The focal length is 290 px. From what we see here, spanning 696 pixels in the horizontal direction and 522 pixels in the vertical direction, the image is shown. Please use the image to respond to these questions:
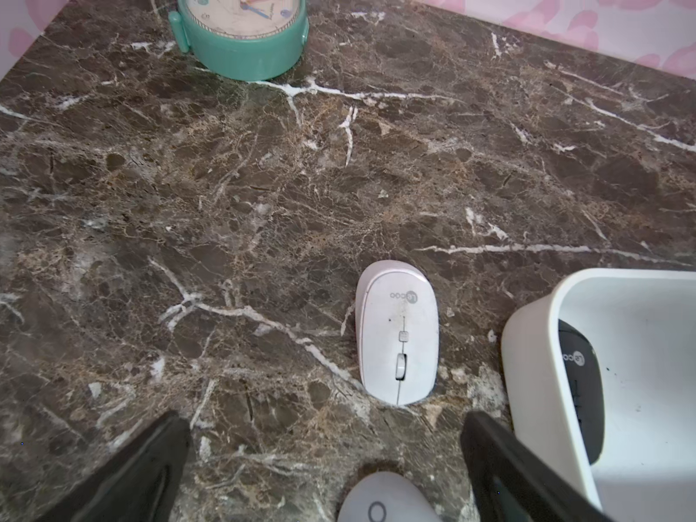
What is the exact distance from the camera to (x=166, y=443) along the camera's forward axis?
0.08 m

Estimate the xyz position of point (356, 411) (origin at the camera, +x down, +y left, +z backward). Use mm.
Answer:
(99, -5, -208)

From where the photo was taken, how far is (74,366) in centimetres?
18.3

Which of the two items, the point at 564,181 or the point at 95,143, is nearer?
the point at 95,143

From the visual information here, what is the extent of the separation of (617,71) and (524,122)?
0.18 metres

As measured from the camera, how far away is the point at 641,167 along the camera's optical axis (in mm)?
343

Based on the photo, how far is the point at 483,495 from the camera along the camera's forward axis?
0.307 feet

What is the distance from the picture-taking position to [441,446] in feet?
0.69

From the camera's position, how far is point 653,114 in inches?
14.88

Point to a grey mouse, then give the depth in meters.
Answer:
(382, 499), 0.175 meters

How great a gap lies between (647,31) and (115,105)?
62.8 cm

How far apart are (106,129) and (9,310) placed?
0.16 metres

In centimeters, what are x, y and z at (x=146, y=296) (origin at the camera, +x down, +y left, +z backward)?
(2.4, 15.0, -20.6)

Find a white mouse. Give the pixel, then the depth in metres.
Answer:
(397, 332), 0.203 metres

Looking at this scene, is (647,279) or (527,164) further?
(527,164)

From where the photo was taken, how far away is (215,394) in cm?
19.4

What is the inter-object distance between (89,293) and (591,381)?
36.0 centimetres

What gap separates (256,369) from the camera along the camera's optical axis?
0.20m
